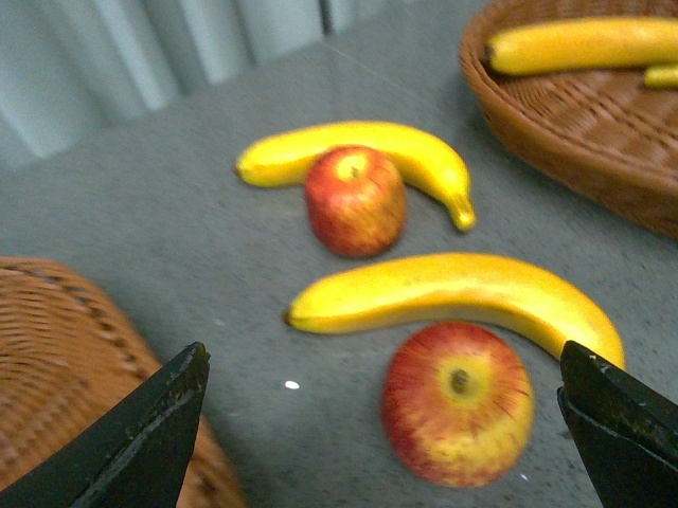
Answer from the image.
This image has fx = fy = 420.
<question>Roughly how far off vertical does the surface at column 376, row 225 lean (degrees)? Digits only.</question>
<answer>8</answer>
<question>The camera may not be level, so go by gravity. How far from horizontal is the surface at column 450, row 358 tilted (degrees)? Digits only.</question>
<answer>13</answer>
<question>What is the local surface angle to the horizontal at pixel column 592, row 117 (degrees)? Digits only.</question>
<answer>9</answer>
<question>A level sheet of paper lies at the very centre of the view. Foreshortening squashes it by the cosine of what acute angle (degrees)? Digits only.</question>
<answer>40</answer>
